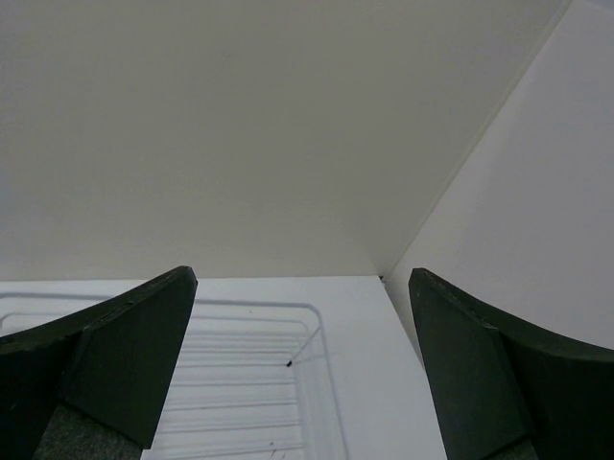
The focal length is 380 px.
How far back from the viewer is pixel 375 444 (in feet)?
1.768

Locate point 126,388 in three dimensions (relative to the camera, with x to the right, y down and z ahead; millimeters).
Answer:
(-51, 43, 100)

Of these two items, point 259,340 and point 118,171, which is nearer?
point 118,171

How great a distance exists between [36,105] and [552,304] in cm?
65.2

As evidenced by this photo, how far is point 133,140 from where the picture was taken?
445 millimetres

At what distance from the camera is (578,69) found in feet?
1.535

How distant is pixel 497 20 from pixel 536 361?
20.82 inches

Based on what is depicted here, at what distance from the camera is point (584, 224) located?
45.6cm

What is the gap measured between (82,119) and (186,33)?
0.499 feet

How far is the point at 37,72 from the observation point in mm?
368

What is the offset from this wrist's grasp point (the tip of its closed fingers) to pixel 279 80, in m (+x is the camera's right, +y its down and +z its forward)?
(-0.036, -0.192, 0.294)

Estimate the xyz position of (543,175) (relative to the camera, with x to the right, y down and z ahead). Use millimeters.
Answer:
(310, -70, 507)

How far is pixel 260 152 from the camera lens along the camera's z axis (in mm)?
505

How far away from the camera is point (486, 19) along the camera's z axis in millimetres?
462

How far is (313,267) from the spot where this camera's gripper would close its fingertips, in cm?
57.6

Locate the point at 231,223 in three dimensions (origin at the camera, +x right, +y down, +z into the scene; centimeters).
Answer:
(-12.9, -0.5, 58.3)

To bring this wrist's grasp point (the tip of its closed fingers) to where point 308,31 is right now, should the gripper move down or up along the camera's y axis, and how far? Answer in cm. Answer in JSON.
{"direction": "up", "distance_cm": 23.5}

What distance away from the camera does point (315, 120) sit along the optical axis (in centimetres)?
49.4

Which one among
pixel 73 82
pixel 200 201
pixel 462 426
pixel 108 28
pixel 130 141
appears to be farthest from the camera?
pixel 200 201

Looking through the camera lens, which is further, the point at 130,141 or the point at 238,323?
the point at 238,323

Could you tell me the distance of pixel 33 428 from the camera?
0.070 meters

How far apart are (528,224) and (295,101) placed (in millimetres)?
363

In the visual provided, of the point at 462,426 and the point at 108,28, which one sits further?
the point at 108,28

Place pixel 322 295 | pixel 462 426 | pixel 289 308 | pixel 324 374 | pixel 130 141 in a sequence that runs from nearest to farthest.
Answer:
pixel 462 426, pixel 130 141, pixel 324 374, pixel 289 308, pixel 322 295

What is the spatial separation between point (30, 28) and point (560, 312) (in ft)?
2.168

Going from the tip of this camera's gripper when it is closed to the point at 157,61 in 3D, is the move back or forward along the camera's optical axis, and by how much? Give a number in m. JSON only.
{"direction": "forward", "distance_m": 0.242}

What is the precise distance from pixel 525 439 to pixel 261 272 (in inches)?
25.10
